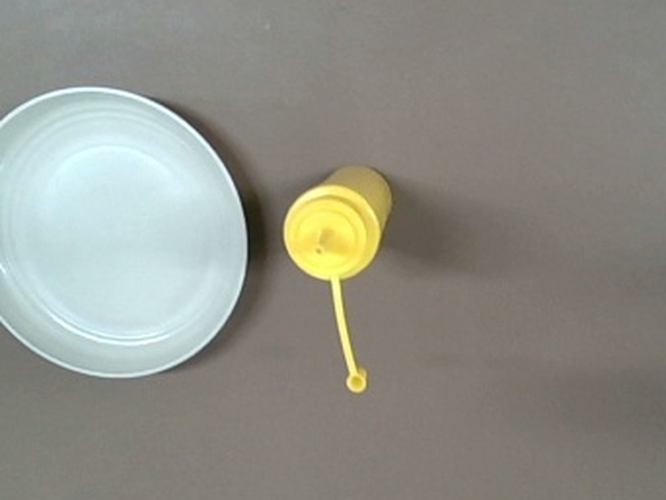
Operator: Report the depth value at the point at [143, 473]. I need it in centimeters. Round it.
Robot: Looks like 58 centimeters.
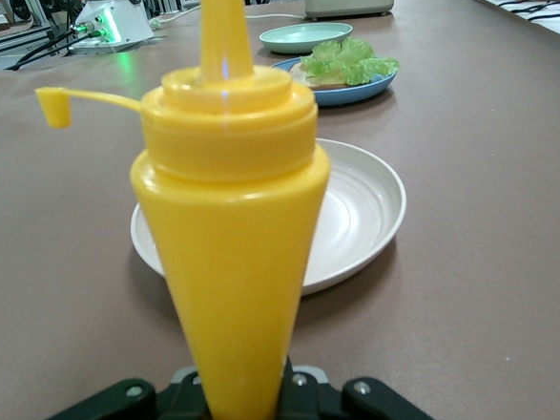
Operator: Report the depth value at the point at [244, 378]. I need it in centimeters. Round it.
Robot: Looks like 10 centimeters.
